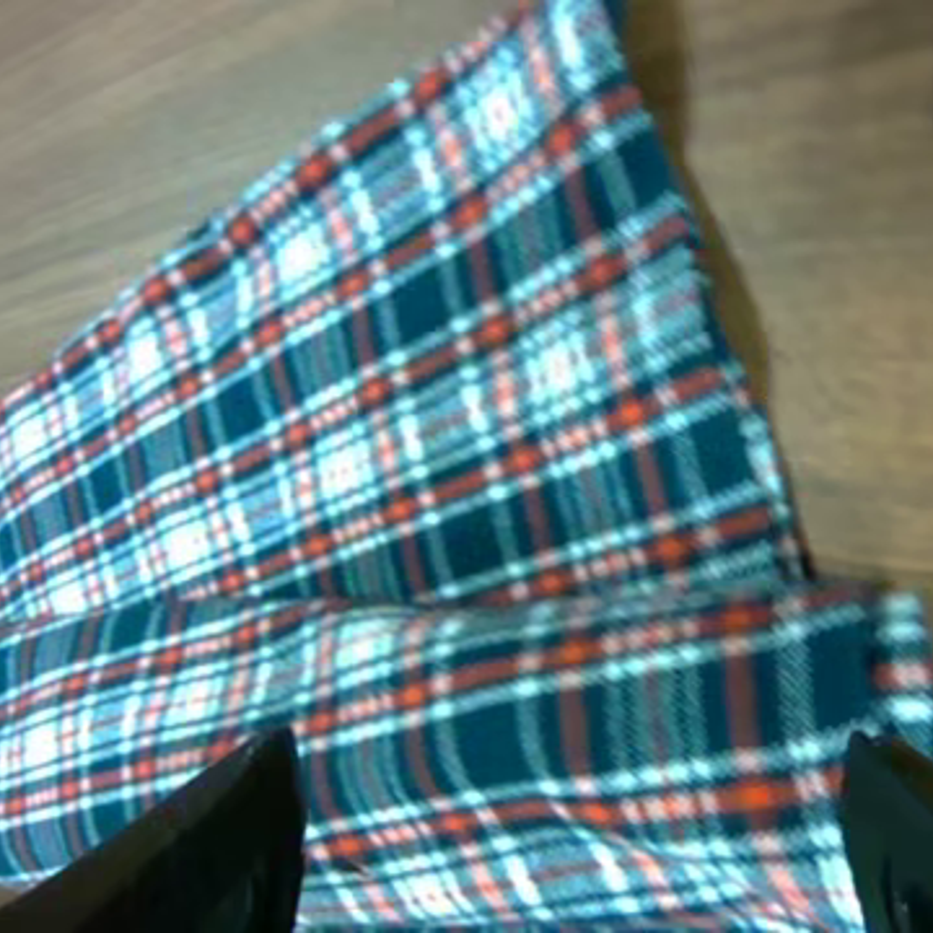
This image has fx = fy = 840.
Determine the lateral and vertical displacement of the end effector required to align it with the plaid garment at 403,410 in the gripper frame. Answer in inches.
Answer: 2.4 inches to the left / 0.9 inches down
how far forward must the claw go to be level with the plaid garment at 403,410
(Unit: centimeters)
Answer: Approx. 17.1 centimeters
